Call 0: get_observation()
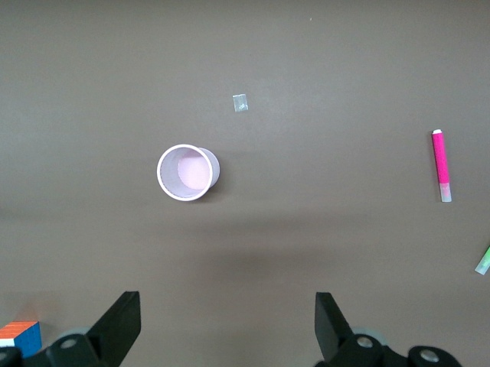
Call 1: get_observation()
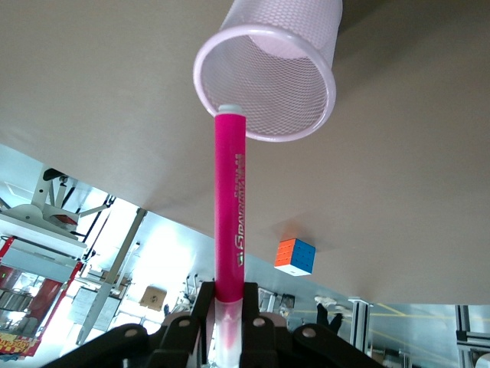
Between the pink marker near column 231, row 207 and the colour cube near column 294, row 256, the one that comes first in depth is the pink marker.
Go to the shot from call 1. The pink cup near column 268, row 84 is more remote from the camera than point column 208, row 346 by 91 mm.
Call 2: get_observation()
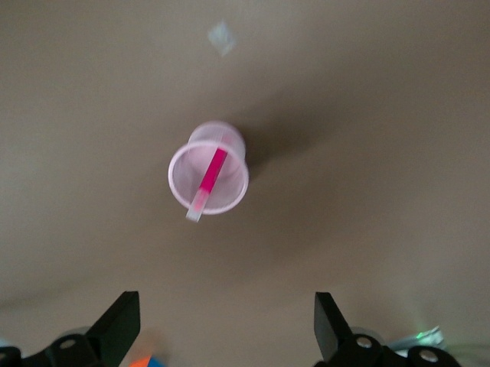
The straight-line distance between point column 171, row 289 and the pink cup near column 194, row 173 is 268 mm.
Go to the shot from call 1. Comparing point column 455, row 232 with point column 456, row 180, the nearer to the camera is point column 456, row 180.
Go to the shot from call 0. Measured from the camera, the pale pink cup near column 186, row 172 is 544 mm away.
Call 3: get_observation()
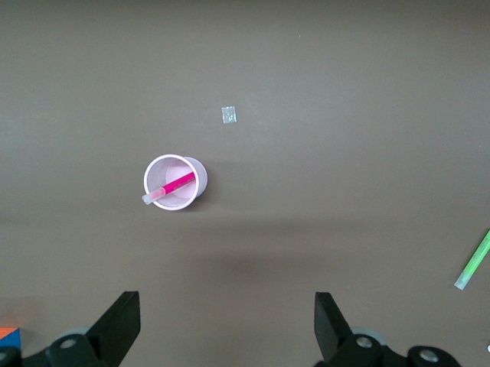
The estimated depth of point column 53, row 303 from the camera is 613 mm.
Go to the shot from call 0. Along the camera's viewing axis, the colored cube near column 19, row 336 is 583 mm out.
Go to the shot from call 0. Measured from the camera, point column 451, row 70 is 504 mm away.
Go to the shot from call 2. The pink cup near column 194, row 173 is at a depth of 383 mm.
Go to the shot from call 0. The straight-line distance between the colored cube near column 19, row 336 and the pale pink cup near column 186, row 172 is 469 mm.
